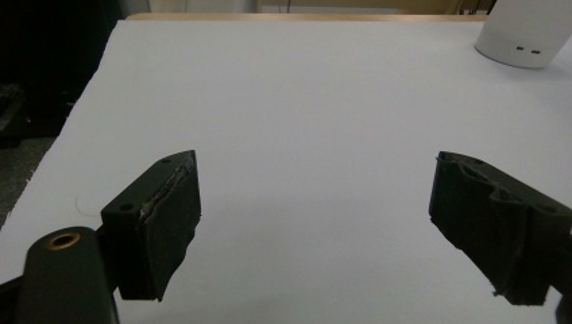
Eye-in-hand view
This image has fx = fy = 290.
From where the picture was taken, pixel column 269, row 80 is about 10.7 inches away.
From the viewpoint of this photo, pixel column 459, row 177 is 3.3 inches away.
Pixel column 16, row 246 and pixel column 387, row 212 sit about 7.7 inches from each other.
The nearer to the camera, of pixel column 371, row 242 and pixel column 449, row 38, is pixel column 371, row 242.
